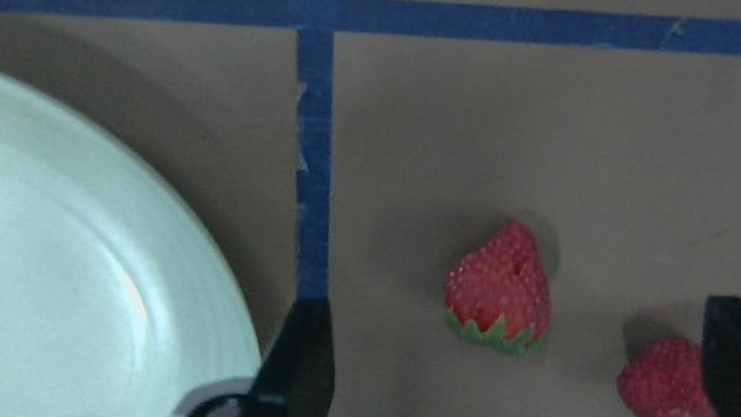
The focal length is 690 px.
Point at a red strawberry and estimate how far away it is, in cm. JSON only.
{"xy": [495, 289], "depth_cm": 19.2}
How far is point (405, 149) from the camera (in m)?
0.20
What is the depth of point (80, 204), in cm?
18.9
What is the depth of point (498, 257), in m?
0.20
